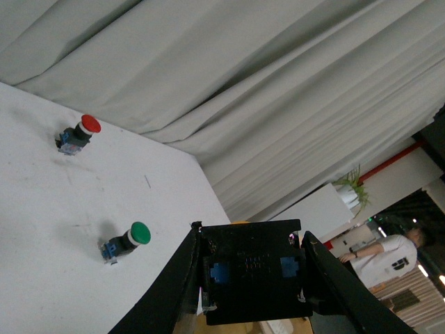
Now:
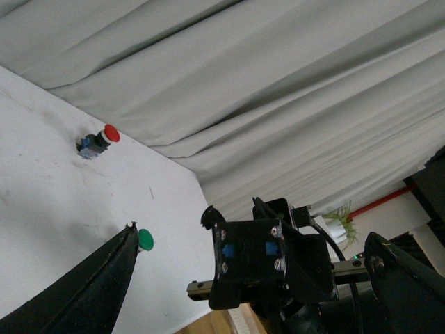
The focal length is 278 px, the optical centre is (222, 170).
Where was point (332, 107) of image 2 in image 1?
[330, 66]
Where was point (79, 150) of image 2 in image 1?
[59, 147]
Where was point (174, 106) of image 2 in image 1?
[157, 87]
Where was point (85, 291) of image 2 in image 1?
on the gripper
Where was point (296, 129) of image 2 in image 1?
[294, 95]
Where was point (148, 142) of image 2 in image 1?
[138, 130]
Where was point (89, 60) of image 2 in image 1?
[51, 45]
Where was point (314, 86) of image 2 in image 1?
[307, 45]
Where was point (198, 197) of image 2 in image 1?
[200, 180]
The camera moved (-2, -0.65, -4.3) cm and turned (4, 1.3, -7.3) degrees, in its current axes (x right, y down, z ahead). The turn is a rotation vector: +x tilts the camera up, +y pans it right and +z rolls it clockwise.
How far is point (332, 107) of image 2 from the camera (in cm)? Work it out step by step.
In image 1: (330, 66)
Lens distortion: small
Without the rotation = (330, 66) rotated by (-4, -1.3, 7.3) degrees = (331, 102)
Disparity in y = 102 - 107 = -5 px, too small to triangulate
Estimated depth ≈ 96.7 cm
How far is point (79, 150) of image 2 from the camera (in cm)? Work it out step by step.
In image 1: (59, 147)
Lens distortion: small
Without the rotation = (59, 147) rotated by (-4, -1.3, 7.3) degrees = (54, 145)
Disparity in x = 54 - 79 = -25 px
Pixels from centre = 54 - 222 = -168 px
Depth = (focal length · move right - pixels from centre · move ahead) / disparity = (278 · (-2) - (-168) · (-4.3)) / (-25) = (-556 - 722.4) / (-25) = -1278.4 / (-25) = 51.1 cm
